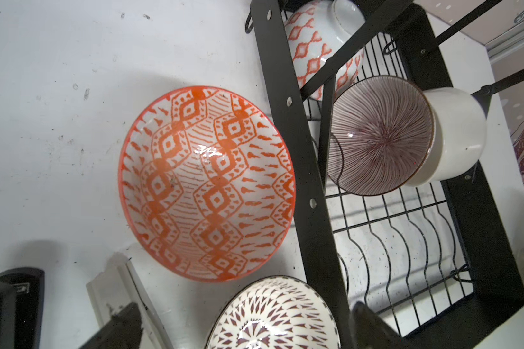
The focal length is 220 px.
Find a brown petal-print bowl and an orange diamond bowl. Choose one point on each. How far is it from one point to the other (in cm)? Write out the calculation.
Brown petal-print bowl: pixel (270, 333), depth ~ 20.2 cm
Orange diamond bowl: pixel (207, 183), depth ~ 18.3 cm
Gap in the image plane ~ 14.2 cm
Depth gap = 20.2 - 18.3 = 1.9 cm
Distance = sqrt(gap in the image plane**2 + depth gap**2) = sqrt(14.2**2 + 1.9**2) = 14.3 cm
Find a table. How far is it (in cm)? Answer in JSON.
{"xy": [21, 100], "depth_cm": 18.2}
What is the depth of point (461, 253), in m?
0.336
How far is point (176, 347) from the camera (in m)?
0.185
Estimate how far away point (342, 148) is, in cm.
27.6
